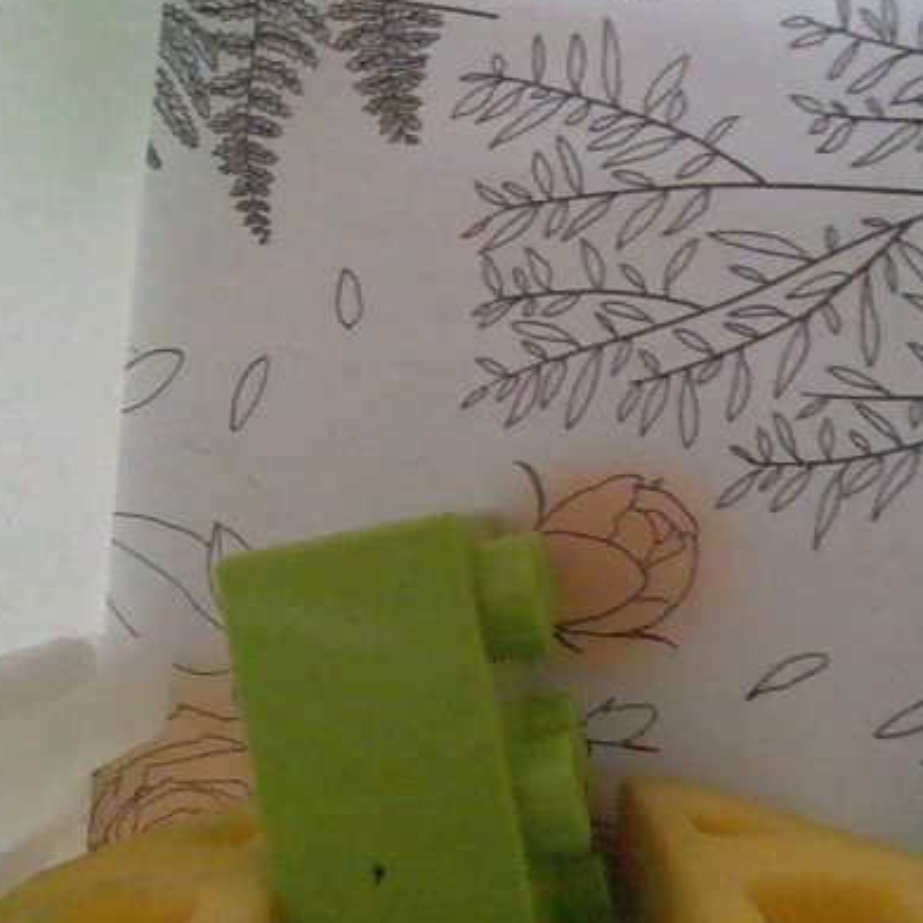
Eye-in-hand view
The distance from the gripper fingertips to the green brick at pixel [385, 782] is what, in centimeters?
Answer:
2.8
